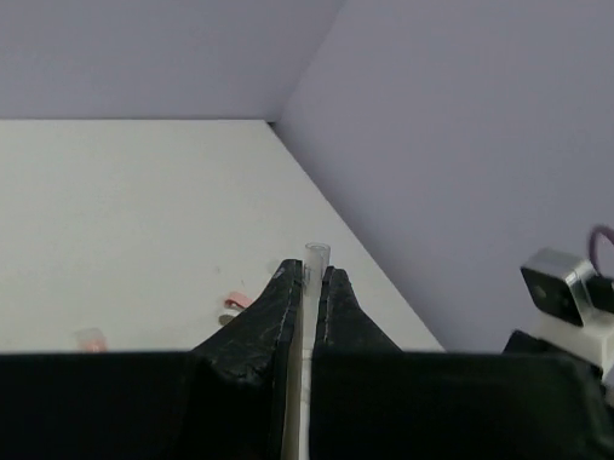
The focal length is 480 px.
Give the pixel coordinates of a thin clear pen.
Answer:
(316, 252)

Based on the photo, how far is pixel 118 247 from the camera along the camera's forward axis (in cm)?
58.1

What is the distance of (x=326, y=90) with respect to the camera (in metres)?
0.874

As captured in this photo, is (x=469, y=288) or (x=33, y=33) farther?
(x=469, y=288)

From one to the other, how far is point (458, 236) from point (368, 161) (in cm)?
20.8

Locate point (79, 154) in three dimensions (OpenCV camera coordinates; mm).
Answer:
(-303, -101, 648)

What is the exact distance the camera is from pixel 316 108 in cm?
89.7

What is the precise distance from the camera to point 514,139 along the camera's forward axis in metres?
0.665

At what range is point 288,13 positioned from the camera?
0.753 meters

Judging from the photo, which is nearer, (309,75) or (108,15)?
(108,15)

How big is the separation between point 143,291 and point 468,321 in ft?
1.643

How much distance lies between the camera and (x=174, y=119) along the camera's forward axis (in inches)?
31.48

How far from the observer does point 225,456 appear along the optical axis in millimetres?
55

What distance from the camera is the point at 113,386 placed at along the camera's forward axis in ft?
0.110

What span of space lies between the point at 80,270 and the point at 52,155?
0.594ft

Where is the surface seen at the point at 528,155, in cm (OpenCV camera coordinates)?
(31.5, -10.6, 65.4)

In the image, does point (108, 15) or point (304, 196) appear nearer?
point (108, 15)

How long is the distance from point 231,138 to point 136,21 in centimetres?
27.0
